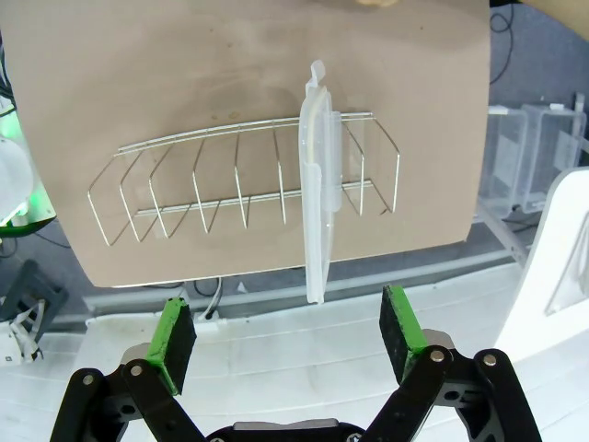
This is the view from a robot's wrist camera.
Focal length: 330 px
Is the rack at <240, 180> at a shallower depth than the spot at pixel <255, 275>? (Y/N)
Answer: Y
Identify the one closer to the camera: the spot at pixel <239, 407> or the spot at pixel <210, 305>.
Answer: spot at pixel <239, 407>
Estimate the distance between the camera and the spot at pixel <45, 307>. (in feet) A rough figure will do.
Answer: 5
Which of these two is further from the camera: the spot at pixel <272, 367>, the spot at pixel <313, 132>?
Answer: spot at pixel <272, 367>
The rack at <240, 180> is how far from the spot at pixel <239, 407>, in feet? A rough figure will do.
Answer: 4
